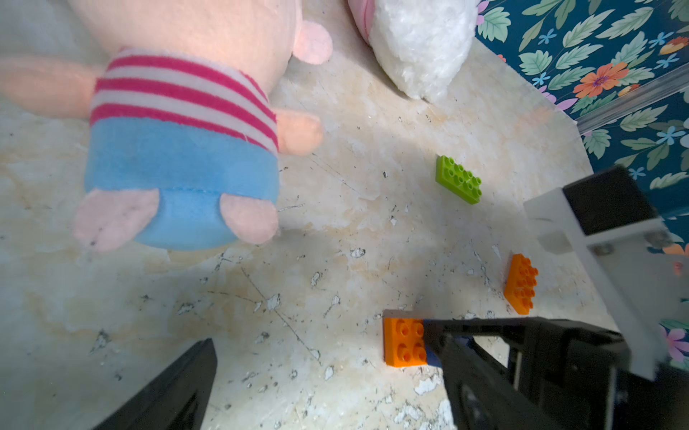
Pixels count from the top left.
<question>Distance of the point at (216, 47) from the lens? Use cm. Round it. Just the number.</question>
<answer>11</answer>
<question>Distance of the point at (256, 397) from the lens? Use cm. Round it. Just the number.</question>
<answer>14</answer>
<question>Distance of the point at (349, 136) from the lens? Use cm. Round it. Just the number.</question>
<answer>23</answer>
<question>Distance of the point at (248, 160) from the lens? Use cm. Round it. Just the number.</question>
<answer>11</answer>
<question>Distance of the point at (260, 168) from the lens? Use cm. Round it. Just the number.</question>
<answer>12</answer>
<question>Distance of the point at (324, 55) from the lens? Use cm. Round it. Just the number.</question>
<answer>16</answer>
